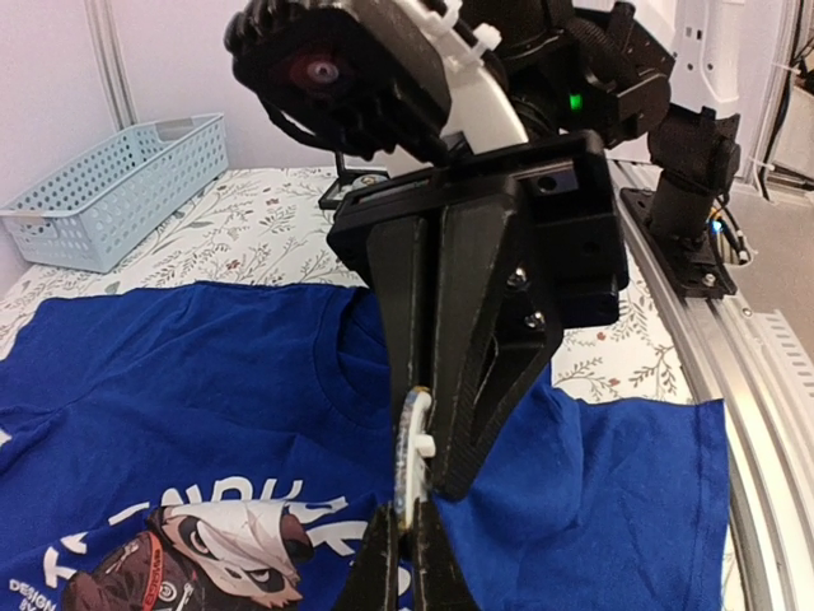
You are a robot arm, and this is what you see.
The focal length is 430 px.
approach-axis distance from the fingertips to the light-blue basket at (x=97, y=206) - 29.5 centimetres.
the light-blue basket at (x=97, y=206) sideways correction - 30.7 centimetres to the left.
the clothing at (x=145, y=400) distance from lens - 25.9 centimetres.
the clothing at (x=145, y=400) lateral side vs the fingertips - Left.
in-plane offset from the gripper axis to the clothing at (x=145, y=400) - 17.9 centimetres to the left and 8.8 centimetres down.
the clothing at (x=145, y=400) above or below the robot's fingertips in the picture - Above.
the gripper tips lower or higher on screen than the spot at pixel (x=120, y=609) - Higher.
